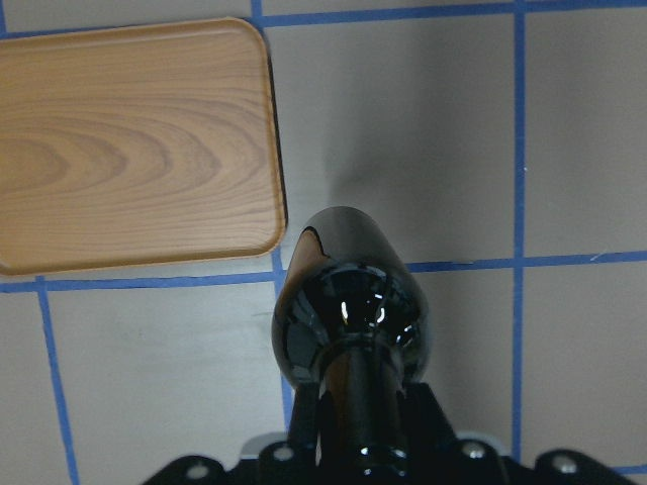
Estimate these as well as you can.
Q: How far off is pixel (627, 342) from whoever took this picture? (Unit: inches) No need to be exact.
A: That's 19 inches.
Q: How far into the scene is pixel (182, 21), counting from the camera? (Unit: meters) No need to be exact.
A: It's about 0.43 meters away.
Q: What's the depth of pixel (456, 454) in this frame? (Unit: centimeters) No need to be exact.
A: Looks like 11 centimeters.
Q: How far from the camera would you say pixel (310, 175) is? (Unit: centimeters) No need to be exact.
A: Close to 46 centimeters.
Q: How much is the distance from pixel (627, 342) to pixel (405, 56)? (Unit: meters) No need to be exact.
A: I get 0.37 meters.
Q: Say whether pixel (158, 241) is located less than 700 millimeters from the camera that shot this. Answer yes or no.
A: Yes
